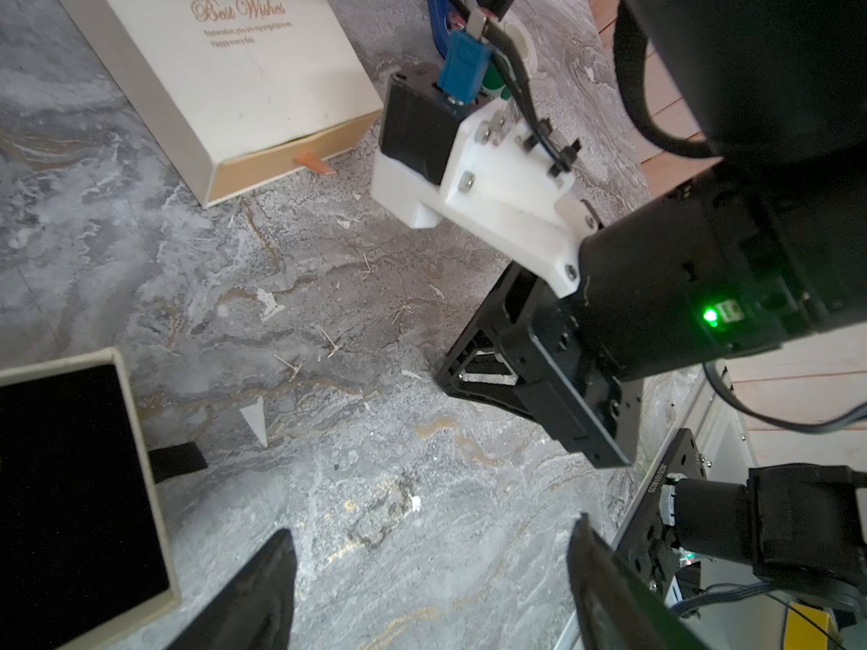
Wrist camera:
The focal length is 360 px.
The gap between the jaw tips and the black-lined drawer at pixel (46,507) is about 10.8 centimeters.
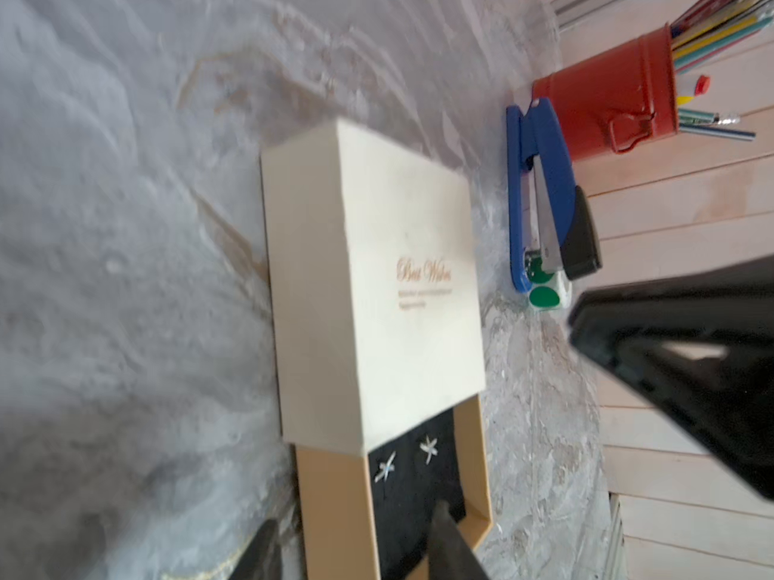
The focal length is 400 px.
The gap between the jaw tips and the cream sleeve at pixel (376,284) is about 6.3 centimeters.
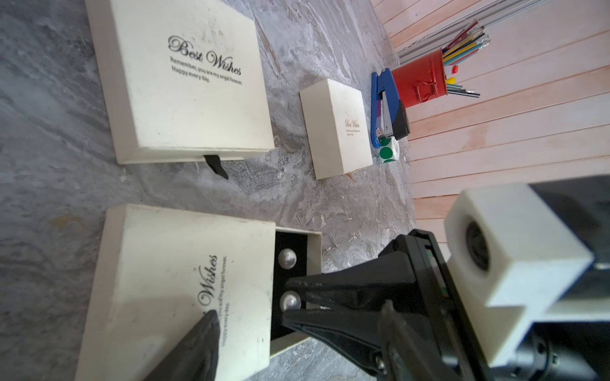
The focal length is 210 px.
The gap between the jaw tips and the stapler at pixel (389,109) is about 39.3 centimeters.
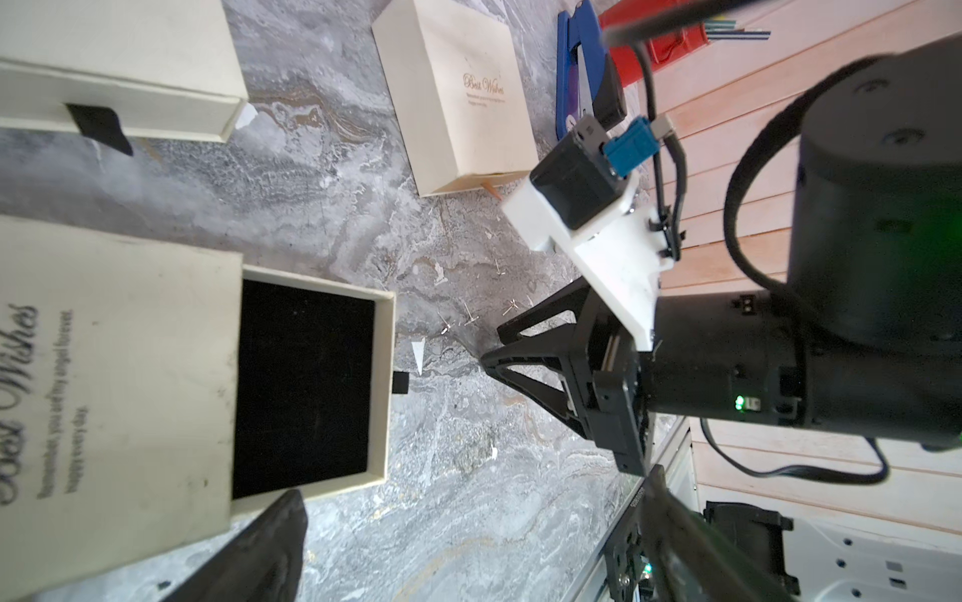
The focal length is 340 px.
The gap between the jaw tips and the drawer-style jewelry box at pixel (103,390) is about 9.6 centimeters.
